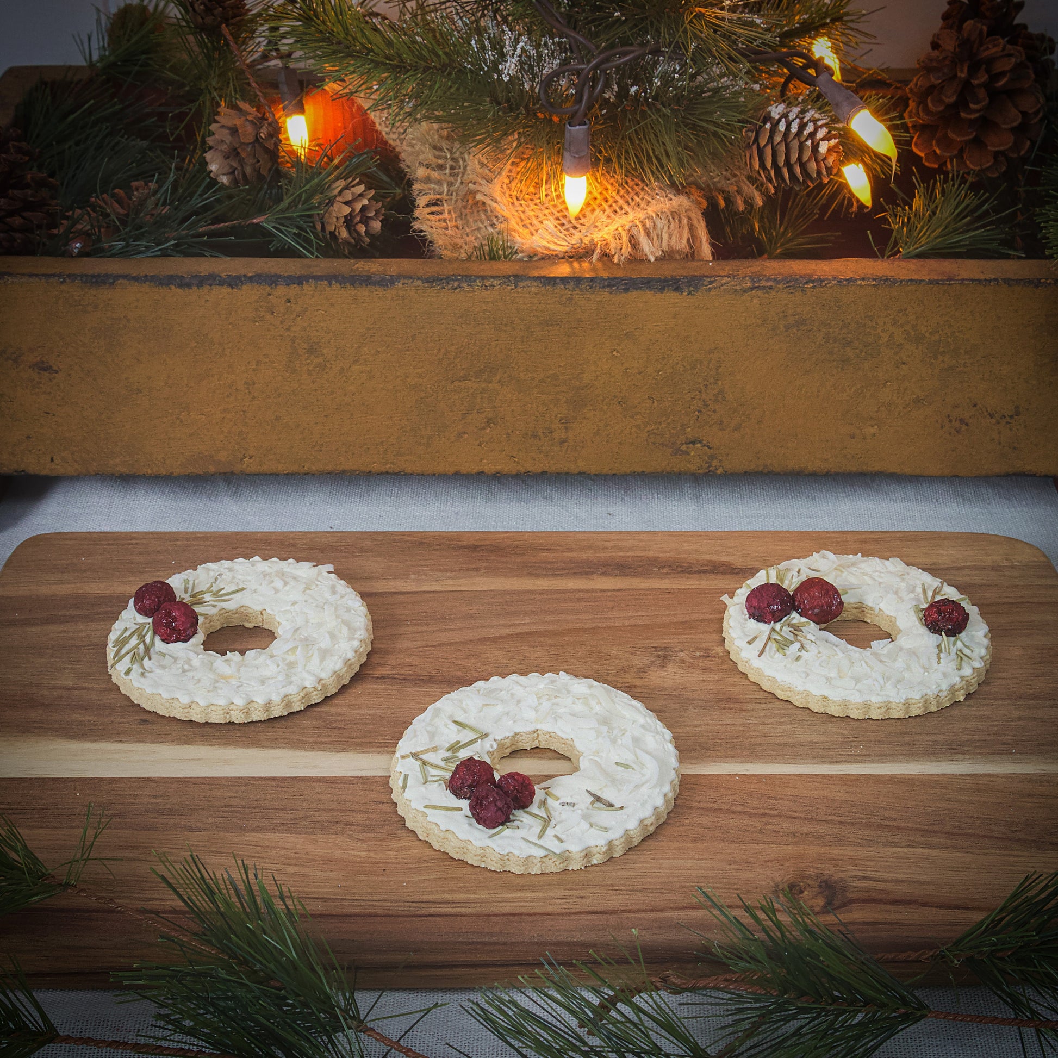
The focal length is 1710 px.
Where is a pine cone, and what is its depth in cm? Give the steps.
Pixel: (974, 101)
Endpoints: (970, 19), (976, 172)
Apparent size = √((976 - 970)² + (172 - 19)²) = 153 px
Physical size ≈ 5.7 cm
Distance from the camera = focal length · physical size / apparent size = 1710 · 5.7 / 153 = 63.7 cm
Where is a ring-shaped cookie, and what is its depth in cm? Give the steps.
Pixel: (561, 802)
Endpoints: (390, 775), (677, 770)
Apparent size = √((677 - 390)² + (775 - 770)²) = 287 px
Physical size ≈ 8.5 cm
Distance from the camera = focal length · physical size / apparent size = 1710 · 8.5 / 287 = 50.6 cm
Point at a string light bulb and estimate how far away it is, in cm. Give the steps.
Pixel: (576, 165)
Endpoints: (571, 219), (581, 123)
Apparent size = √((581 - 571)² + (219 - 123)²) = 97 px
Physical size ≈ 3.4 cm
Distance from the camera = focal length · physical size / apparent size = 1710 · 3.4 / 97 = 59.9 cm
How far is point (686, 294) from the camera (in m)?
0.64
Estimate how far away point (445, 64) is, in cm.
61.3
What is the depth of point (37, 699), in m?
0.54
